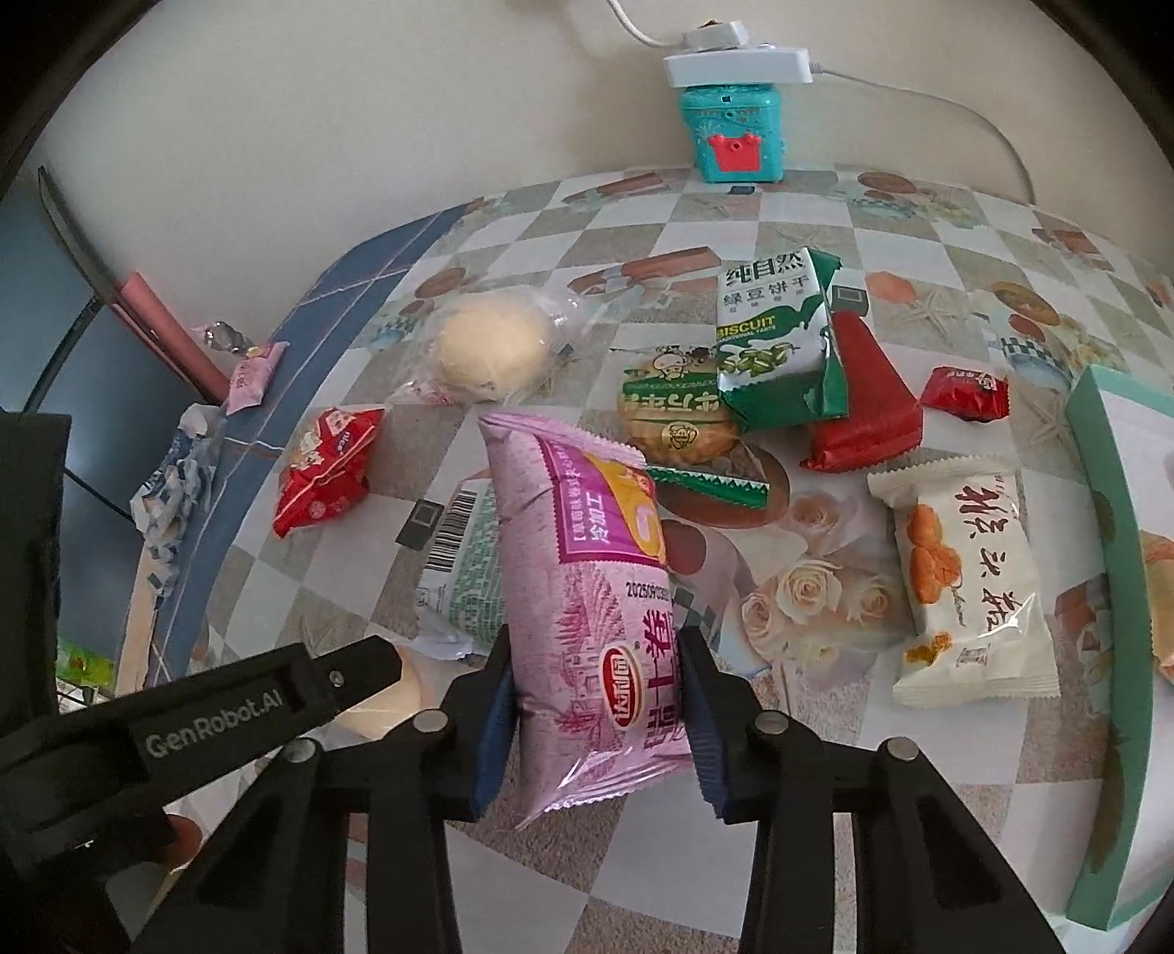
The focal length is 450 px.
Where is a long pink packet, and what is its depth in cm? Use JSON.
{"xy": [585, 577], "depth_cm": 9.8}
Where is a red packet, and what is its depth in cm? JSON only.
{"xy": [972, 395], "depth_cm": 13.2}
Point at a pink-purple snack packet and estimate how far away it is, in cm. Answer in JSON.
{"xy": [250, 376], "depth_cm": 34.1}
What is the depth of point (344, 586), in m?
0.200
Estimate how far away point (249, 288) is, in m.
0.665
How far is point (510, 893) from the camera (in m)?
0.113
